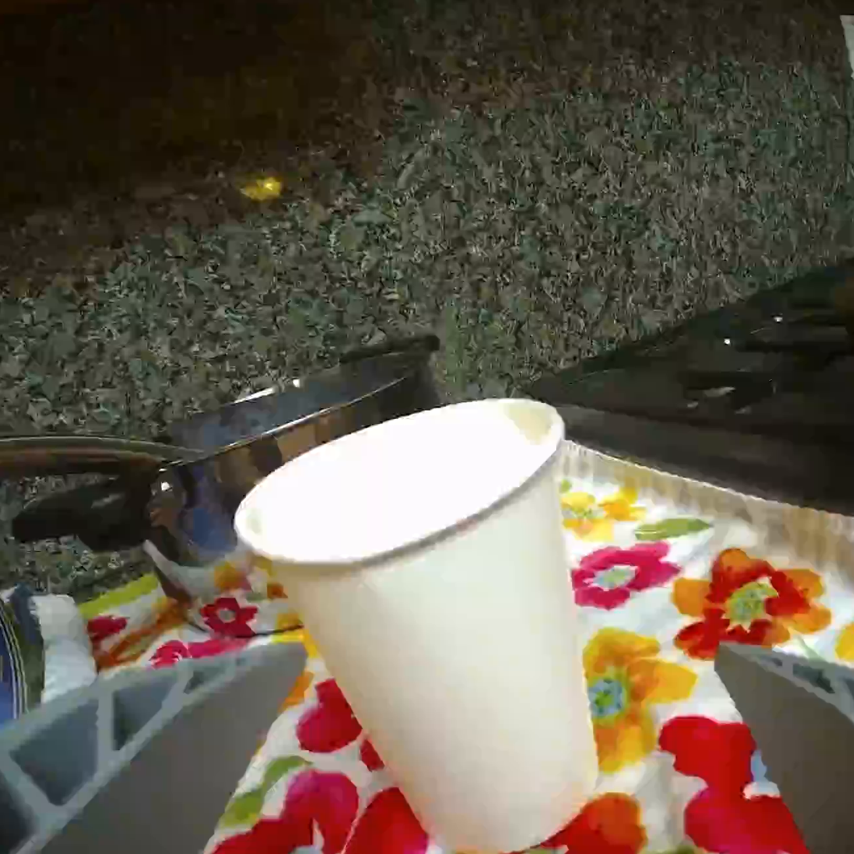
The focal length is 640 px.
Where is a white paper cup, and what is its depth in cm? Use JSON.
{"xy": [412, 538], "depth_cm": 11.9}
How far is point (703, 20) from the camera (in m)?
0.687
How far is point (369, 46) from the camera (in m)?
0.531
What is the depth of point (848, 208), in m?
0.851
